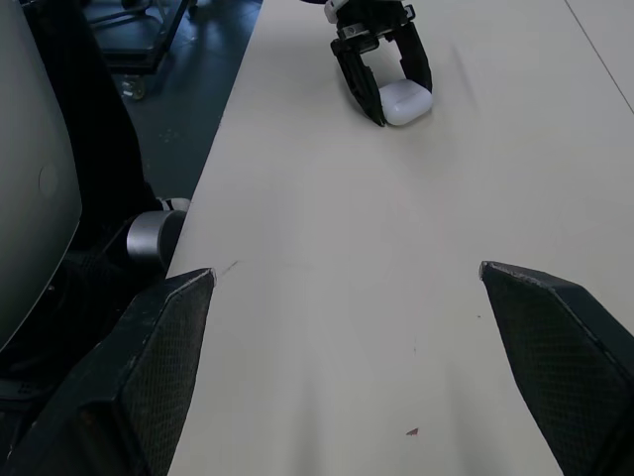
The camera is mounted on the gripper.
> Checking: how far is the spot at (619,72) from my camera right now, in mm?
380 mm.
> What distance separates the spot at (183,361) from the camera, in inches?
3.1 in.
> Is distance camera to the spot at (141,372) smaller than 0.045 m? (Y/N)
N.
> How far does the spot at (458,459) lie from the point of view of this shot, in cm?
19.1 cm.
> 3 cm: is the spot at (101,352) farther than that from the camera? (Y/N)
Y.
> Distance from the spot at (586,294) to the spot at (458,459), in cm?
15.5 cm.
